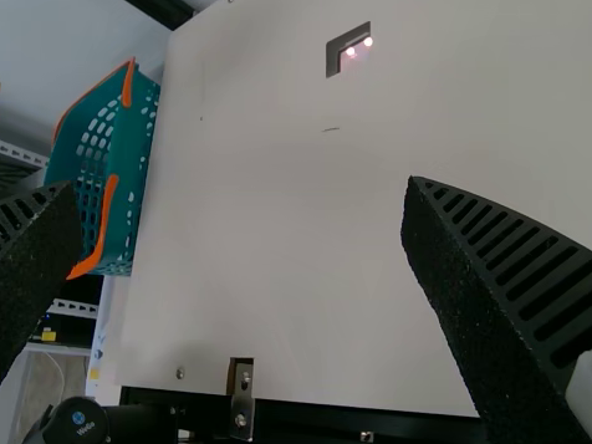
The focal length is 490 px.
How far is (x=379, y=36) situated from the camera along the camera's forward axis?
1.740 feet

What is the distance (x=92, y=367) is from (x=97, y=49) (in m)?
0.82

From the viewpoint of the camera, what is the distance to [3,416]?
240.2 cm

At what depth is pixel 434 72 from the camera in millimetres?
471

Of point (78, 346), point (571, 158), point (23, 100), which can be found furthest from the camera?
point (78, 346)

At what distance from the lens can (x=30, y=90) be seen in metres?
1.11

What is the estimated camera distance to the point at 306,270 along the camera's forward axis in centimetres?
51.3

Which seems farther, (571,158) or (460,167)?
(460,167)

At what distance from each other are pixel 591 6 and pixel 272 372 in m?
0.43

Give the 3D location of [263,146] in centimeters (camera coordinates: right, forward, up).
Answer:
(-4.2, 61.1, 9.6)

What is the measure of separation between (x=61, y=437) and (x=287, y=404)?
225mm

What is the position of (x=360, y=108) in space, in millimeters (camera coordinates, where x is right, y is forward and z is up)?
(68, 523, 121)

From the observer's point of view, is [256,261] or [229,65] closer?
[256,261]

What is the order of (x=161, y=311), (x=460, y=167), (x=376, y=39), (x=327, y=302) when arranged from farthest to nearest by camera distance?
1. (x=161, y=311)
2. (x=376, y=39)
3. (x=327, y=302)
4. (x=460, y=167)

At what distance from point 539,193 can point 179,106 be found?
1.857ft

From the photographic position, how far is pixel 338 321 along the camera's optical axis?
0.47m

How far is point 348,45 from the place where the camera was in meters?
0.56

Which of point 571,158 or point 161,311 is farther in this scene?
point 161,311

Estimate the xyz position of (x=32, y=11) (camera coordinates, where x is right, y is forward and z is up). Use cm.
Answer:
(-49.3, 86.8, 39.4)

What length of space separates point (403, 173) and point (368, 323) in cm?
14.3

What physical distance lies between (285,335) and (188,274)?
0.638 ft

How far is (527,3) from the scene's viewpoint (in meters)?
0.43

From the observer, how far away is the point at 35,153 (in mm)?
1295
